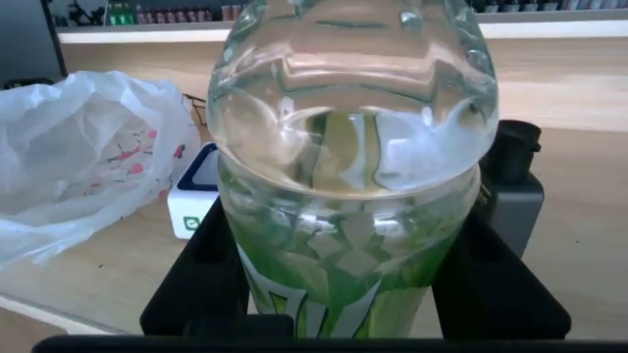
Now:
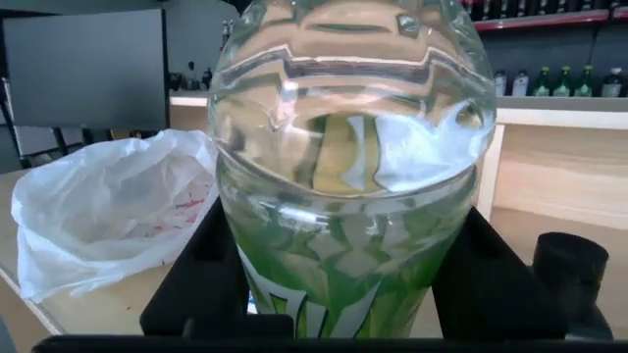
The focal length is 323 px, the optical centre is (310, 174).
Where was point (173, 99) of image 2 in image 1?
[63, 35]
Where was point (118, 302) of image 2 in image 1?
[85, 263]
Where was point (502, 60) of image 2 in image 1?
out of view
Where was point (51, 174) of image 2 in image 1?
out of view
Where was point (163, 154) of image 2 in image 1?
[80, 101]
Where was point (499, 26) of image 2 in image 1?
out of view
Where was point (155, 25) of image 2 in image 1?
out of view
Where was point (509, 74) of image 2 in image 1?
out of view
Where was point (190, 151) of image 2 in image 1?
[113, 95]
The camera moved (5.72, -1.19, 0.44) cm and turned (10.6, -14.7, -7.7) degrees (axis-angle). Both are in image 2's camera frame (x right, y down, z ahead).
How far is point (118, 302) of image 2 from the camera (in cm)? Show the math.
Same point in image 1: (85, 263)
Lens distortion: small
With the camera's turn undone = (85, 263) rotated by (-10.6, 14.7, 7.7) degrees = (170, 290)
Shift in x = 170 − 118 = 52 px
Pixels from centre = 170 − 310 = -140 px
Depth = (focal length × move right − pixels from centre × move ahead) / shift = (323 × 5.72 − (-140) × 0.44) / 52 = (1847.56 − (-61.6)) / 52 = 1909.16 / 52 = 36.7 cm
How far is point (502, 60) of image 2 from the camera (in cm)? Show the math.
Same point in image 1: out of view, so can't triangulate
Depth by eye ≈ 181.5 cm
